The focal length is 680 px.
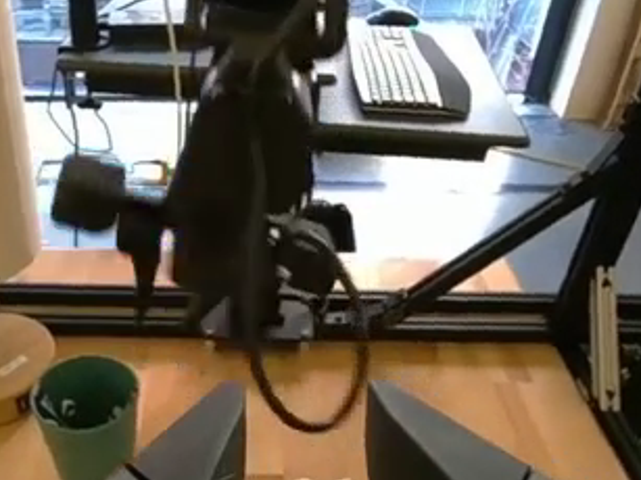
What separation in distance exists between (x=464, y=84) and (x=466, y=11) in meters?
2.497

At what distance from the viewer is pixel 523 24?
365.8 centimetres

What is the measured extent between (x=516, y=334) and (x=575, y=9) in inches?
124.24

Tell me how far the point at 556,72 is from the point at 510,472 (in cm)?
393.0

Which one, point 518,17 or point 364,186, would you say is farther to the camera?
point 518,17

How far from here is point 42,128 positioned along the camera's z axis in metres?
2.795

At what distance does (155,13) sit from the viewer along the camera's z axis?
1.207 metres

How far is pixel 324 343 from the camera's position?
0.784 meters

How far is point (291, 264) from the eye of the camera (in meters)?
0.428

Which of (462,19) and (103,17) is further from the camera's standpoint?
(462,19)

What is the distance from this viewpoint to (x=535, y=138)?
3.453 meters

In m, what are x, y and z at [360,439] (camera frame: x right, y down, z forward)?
(0.038, 0.198, 0.666)

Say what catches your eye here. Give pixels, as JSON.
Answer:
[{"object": "teal cup", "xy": [84, 414]}]

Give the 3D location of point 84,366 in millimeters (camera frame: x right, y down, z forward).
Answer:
(-199, 106, 543)

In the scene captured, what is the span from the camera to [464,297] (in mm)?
844

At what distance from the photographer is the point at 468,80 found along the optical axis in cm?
133.0

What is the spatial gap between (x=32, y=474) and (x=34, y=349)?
0.463 ft

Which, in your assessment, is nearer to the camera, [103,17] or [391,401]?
[391,401]
